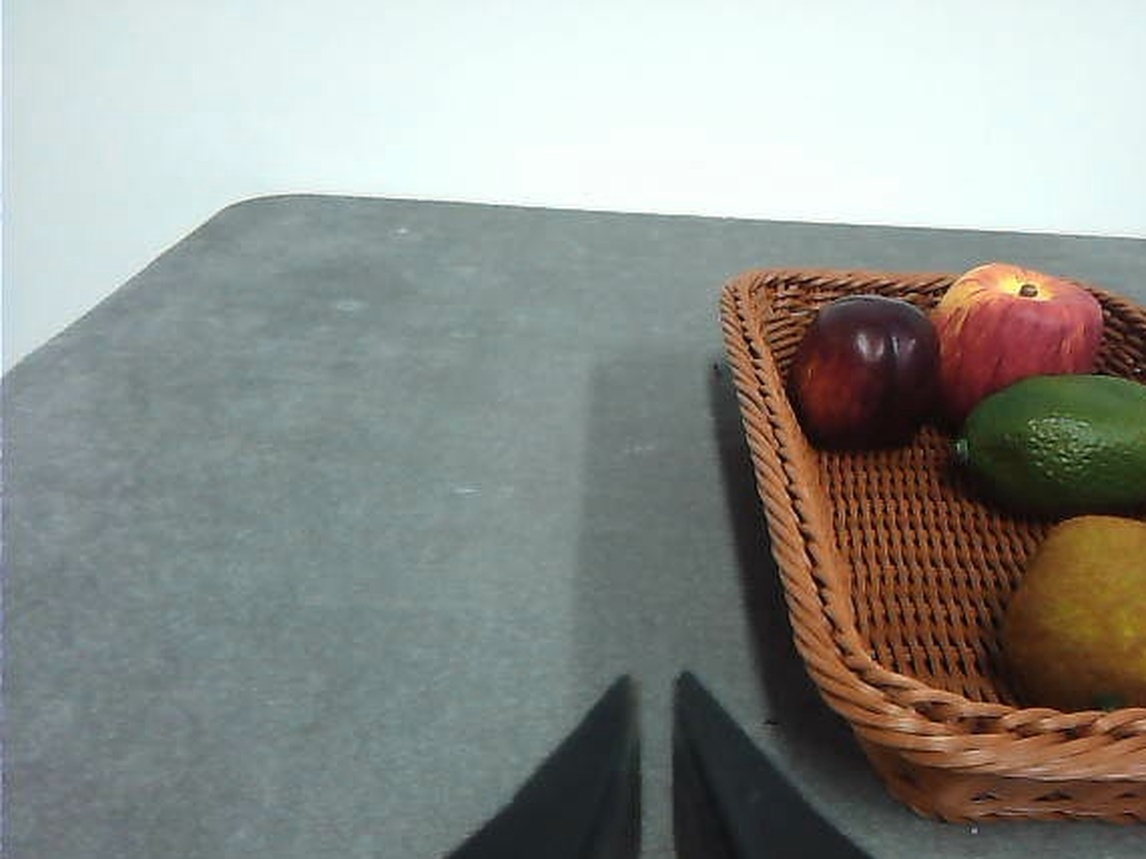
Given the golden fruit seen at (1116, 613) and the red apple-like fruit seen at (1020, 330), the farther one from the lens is the red apple-like fruit.
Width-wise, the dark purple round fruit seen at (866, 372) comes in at sixty millimetres.
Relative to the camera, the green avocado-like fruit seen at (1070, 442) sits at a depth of three hundred thirty-two millimetres.
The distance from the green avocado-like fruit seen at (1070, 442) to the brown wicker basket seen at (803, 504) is one hundred twenty-six millimetres.
